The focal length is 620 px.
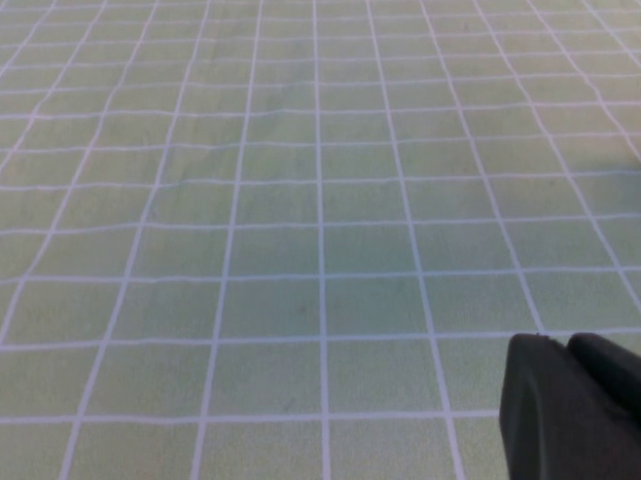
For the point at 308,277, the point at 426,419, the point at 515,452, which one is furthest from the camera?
the point at 308,277

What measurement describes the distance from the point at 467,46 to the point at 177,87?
251 millimetres

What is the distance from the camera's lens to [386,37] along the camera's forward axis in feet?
1.847

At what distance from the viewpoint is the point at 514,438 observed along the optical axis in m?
0.107

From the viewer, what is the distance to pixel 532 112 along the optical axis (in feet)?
1.520

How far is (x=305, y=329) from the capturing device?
1.028ft

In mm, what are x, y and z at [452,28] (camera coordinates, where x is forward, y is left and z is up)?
(575, -120, 194)

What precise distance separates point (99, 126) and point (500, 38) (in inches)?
13.74

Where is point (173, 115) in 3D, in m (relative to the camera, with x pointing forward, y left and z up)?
(0.465, 0.109, 0.093)

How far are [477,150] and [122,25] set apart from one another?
35.4 centimetres

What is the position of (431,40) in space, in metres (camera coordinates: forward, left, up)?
(0.557, -0.098, 0.177)

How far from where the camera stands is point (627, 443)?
0.072 meters

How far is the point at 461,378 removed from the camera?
11.43 inches

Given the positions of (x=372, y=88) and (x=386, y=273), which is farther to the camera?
(x=372, y=88)

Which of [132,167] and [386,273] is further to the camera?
[132,167]

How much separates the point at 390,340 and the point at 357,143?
0.175m

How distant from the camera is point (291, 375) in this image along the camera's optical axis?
293mm

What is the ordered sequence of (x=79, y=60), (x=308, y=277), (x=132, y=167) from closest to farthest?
1. (x=308, y=277)
2. (x=132, y=167)
3. (x=79, y=60)

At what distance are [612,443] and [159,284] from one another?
0.292 m

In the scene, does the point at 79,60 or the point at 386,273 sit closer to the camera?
the point at 386,273

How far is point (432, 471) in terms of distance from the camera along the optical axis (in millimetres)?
258

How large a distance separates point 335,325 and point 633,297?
6.09 inches

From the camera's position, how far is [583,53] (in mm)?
532
